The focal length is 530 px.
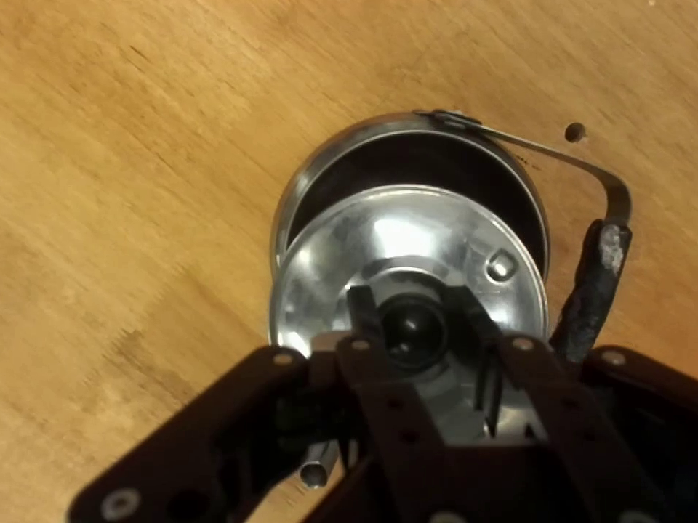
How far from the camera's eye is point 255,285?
0.274m

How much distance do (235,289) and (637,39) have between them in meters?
0.225

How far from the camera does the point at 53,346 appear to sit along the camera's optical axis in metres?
0.280

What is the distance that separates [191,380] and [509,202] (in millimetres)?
185

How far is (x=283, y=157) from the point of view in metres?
0.264

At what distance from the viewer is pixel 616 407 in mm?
118

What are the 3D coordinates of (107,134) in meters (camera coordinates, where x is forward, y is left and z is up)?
(0.263, 0.122, 0.064)

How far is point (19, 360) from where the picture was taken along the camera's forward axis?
0.924 feet

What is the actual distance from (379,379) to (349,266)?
0.077m

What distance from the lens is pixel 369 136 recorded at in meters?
0.205

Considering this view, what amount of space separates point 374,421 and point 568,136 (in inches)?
8.61

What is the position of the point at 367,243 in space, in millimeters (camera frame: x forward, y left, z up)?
(180, -6, 6)

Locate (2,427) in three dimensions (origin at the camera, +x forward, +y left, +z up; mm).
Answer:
(288, 194, -93)

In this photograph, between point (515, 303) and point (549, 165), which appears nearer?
point (515, 303)

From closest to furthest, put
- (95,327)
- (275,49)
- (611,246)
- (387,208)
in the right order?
(387,208) → (611,246) → (275,49) → (95,327)

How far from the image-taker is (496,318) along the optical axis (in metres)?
0.183

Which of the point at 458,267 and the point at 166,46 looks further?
the point at 166,46

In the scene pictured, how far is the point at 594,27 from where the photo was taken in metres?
0.255

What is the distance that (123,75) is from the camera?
0.259m

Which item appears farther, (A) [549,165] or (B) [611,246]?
(A) [549,165]

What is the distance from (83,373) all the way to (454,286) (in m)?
0.217

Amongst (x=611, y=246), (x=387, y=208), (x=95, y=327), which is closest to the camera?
(x=387, y=208)

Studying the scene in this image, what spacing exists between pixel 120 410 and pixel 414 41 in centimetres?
24.5
